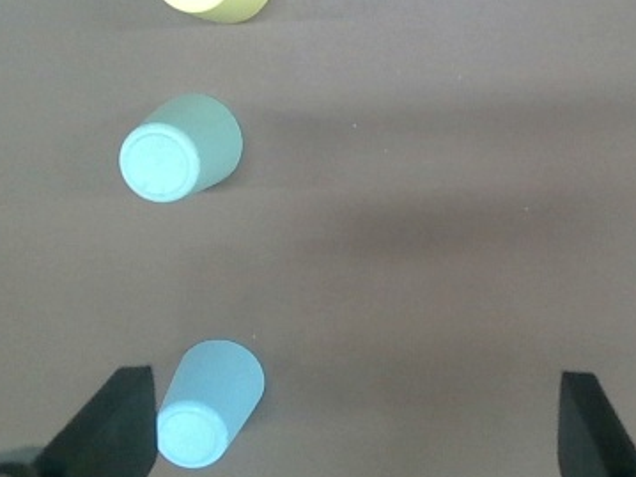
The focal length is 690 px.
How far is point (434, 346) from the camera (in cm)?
58.4
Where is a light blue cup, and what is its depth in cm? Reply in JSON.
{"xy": [209, 405], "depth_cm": 51.2}
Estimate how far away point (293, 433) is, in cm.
60.3
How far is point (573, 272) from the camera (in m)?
0.570
